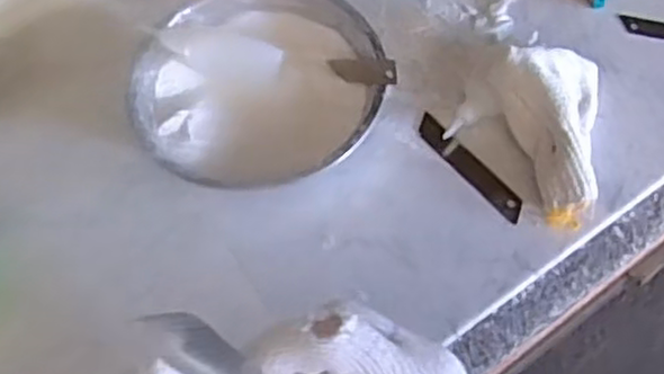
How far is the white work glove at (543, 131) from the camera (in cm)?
53.5
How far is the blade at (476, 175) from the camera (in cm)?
54.0
